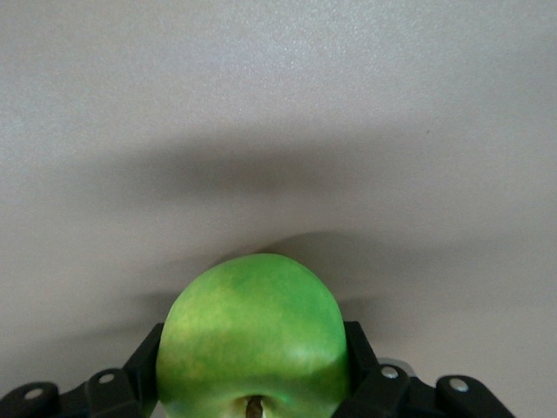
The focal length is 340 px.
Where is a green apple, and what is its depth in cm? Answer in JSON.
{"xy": [254, 339], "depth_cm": 11.4}
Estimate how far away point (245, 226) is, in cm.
16.6
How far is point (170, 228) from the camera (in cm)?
16.8
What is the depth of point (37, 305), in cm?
18.4
